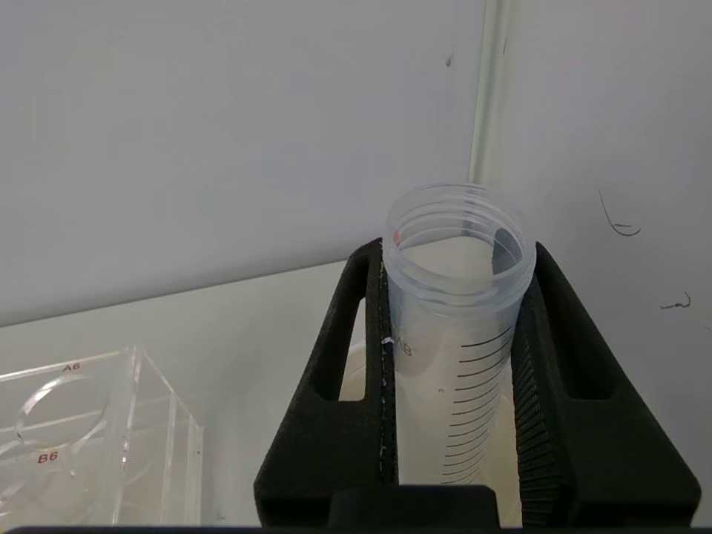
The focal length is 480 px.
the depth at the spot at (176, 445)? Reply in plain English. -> It's 0.23 metres away.
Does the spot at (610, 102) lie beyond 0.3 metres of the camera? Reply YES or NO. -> NO
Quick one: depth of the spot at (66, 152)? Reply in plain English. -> It's 0.25 metres away.
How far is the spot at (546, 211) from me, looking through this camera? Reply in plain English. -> 0.24 metres.
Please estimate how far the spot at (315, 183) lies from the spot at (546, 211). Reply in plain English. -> Just about 0.13 metres.
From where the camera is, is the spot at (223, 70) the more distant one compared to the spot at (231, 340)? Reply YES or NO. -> NO
